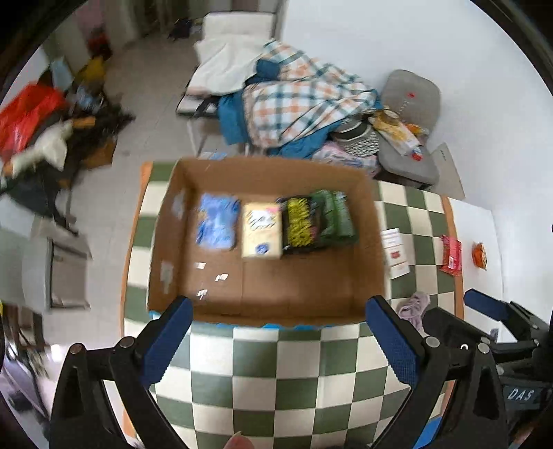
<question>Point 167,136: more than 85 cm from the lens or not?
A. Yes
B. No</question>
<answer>A</answer>
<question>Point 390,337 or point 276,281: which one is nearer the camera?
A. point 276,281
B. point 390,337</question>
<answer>B</answer>
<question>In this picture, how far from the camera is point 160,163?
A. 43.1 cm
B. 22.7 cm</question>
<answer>A</answer>
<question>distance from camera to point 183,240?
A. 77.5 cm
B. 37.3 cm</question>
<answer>B</answer>
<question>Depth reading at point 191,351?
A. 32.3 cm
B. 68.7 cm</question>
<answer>A</answer>
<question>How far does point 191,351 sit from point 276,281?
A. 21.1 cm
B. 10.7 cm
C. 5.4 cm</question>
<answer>A</answer>
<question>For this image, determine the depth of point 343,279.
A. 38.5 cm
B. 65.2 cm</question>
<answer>A</answer>
